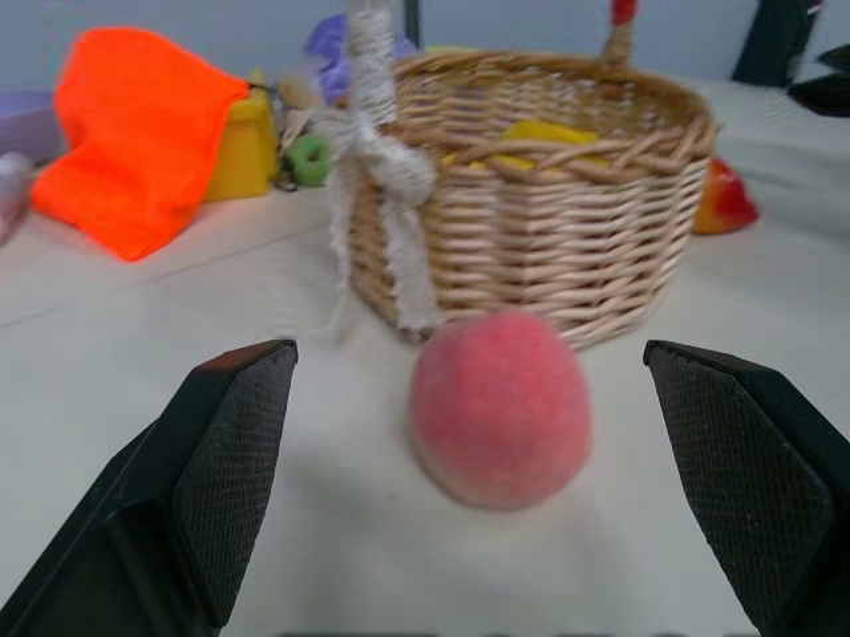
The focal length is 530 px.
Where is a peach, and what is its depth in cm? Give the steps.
Position in the image: (501, 408)
Opposite edges: (479, 318), (519, 509)
Apparent size = √((519 - 479)² + (509 - 318)²) = 195 px
Actual size ≈ 6.5 cm
Distance = focal length · actual size / apparent size = 530 · 6.5 / 195 = 17.7 cm
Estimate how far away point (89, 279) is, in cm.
33.3
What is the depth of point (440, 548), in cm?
17.4
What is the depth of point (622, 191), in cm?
21.1
